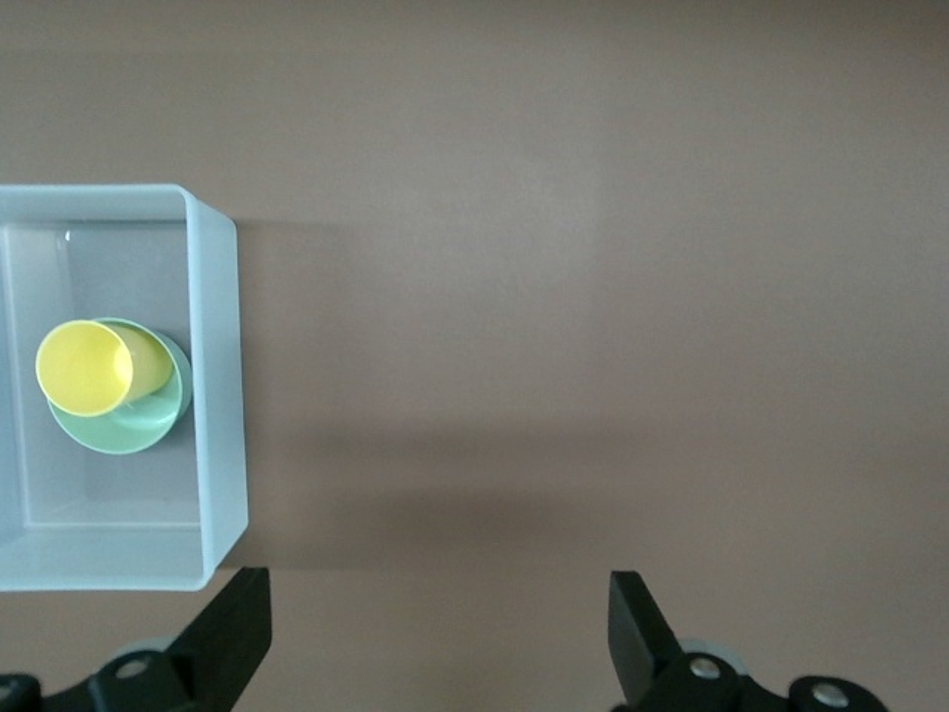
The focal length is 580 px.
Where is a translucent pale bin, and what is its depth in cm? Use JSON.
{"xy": [153, 518], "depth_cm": 55.4}
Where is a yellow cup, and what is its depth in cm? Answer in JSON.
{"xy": [97, 367], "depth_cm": 47.4}
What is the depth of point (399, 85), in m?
0.510
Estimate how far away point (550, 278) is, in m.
0.535
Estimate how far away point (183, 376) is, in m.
0.527
